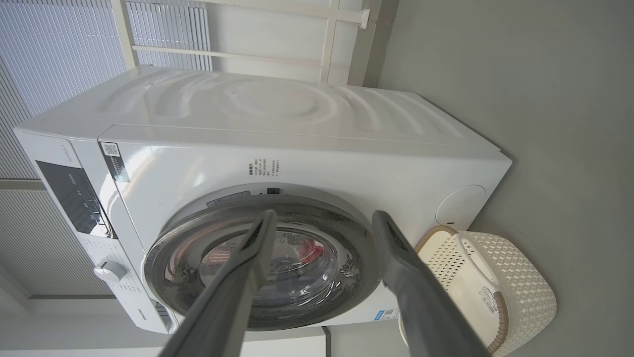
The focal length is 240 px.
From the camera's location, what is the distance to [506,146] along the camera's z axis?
47.6 centimetres

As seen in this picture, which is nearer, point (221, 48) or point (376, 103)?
point (376, 103)

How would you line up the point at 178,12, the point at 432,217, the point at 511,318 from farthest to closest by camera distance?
the point at 178,12
the point at 432,217
the point at 511,318

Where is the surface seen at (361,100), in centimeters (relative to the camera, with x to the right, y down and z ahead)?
(11.5, -19.6, 60.9)

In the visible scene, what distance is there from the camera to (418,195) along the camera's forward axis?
458 millimetres

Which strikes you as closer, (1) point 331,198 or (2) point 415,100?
(1) point 331,198

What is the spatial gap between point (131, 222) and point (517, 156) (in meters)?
0.719

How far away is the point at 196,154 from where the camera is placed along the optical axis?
35.3 centimetres

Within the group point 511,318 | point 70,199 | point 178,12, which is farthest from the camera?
point 178,12

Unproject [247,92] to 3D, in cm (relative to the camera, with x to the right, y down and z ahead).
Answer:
(-15.8, -19.6, 55.2)

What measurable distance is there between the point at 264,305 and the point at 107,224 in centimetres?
38.9

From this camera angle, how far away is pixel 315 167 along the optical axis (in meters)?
0.392

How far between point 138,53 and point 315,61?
77.6 cm

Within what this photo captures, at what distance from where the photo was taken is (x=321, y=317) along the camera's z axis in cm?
60.4

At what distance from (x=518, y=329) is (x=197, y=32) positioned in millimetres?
1340

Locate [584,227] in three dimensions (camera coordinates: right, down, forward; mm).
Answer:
(405, 75, 346)

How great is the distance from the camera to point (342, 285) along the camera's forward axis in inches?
21.86

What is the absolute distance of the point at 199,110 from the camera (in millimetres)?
436

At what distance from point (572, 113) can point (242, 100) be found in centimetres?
57.7

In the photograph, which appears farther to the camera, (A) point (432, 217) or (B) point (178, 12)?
(B) point (178, 12)

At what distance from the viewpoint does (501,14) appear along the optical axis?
48.0 centimetres

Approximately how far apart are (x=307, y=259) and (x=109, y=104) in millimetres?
553

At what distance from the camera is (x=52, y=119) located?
0.351m
